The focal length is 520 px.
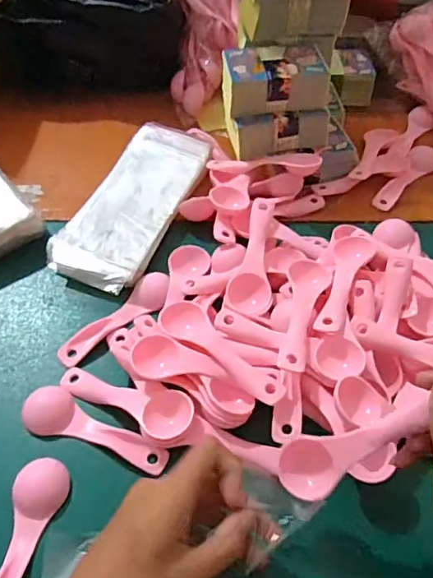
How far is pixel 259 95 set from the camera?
475 mm

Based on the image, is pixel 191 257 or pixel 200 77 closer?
pixel 191 257

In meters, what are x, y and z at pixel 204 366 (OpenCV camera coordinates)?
(-0.009, 0.056, 0.384)

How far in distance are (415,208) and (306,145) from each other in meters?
0.129

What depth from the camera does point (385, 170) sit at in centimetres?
53.8

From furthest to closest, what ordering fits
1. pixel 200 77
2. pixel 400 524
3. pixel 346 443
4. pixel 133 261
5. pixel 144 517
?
pixel 200 77, pixel 133 261, pixel 400 524, pixel 346 443, pixel 144 517

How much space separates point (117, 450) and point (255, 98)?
1.069 ft

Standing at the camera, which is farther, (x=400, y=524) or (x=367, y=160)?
(x=367, y=160)

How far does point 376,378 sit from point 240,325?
109 millimetres

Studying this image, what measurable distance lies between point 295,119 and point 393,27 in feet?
0.722

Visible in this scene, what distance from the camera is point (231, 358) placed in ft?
1.279

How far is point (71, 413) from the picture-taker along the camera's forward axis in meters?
0.390

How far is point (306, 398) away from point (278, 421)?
1.10 inches

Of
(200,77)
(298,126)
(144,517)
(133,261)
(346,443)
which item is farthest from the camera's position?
(200,77)

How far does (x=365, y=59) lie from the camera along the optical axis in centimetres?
60.8

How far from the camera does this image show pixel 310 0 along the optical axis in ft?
1.571

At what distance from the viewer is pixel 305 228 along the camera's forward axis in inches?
19.94

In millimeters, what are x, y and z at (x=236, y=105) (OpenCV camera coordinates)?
(18, -171, 481)

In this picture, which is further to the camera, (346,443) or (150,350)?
(150,350)

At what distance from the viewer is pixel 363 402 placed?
361mm

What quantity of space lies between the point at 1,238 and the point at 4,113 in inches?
8.71

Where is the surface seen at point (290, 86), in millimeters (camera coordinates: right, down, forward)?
(68, -185, 468)

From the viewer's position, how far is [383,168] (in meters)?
0.539
